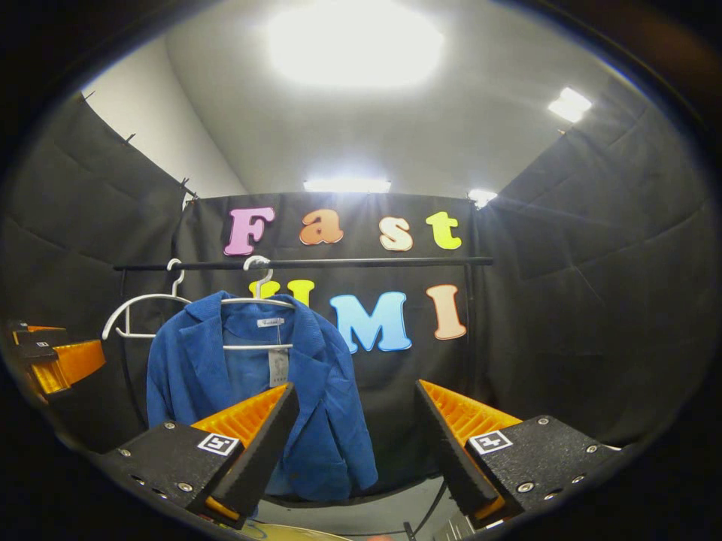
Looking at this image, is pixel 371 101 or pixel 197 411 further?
pixel 371 101

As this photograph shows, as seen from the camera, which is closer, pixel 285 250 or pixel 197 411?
pixel 197 411

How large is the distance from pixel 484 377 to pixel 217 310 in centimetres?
113.6

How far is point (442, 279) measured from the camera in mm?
1138

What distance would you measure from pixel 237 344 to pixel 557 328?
1004 mm

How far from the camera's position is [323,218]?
1.237 m

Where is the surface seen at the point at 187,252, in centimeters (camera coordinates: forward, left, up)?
(102.6, 90.3, 11.1)

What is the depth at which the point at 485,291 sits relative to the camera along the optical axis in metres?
1.089

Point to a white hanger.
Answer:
(259, 300)

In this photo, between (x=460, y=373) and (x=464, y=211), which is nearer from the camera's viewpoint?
(x=460, y=373)

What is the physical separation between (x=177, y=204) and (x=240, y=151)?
1.445 metres

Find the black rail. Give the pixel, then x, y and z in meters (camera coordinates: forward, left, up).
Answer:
(301, 264), at (0.432, 0.108, 0.012)

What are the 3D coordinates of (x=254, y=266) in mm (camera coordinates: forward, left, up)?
(419, 198, 9)

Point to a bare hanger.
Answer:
[137,312]

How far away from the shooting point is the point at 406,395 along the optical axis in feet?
2.977

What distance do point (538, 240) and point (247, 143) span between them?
8.535 ft

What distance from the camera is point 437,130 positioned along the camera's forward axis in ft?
6.015

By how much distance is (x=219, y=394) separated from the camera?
0.911ft

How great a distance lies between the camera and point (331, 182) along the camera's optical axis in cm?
270.8

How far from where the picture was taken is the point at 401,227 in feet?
4.122
